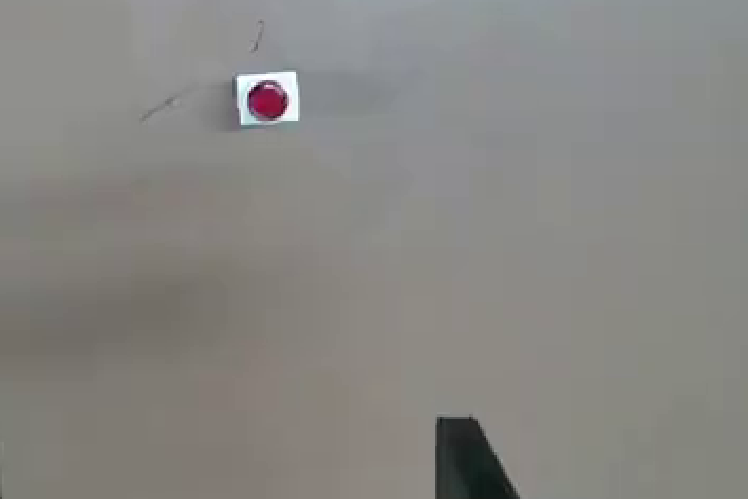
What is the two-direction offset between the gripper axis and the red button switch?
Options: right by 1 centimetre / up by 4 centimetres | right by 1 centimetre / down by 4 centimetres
right by 1 centimetre / up by 4 centimetres
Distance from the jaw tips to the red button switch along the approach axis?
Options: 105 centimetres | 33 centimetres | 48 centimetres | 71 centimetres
33 centimetres
